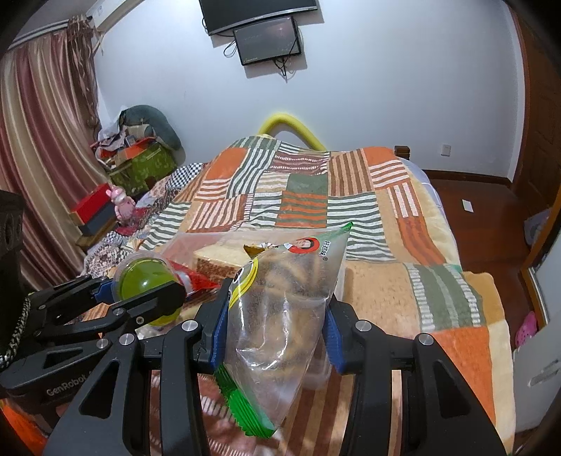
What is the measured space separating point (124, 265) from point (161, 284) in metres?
0.034

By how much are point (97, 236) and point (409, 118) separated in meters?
2.045

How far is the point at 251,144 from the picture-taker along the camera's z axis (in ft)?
2.557

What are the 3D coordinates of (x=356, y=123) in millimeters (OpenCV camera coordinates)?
(560, -745, 1269)

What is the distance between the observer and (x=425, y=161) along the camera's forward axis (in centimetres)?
130.1

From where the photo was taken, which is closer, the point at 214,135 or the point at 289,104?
the point at 289,104

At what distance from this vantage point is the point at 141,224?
0.871 m

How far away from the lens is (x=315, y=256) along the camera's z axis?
0.311ft

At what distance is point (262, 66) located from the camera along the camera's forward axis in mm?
1111

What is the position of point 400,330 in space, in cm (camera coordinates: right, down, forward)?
(12.7, 9.9, 17.6)

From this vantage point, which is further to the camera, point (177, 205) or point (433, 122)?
point (433, 122)

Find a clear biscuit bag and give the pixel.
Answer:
(280,298)

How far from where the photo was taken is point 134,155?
50.33 inches

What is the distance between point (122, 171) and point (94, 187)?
0.363 m

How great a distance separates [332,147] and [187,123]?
1140 mm

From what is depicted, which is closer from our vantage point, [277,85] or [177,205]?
[177,205]

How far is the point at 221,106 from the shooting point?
4.444 feet

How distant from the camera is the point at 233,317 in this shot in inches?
3.21
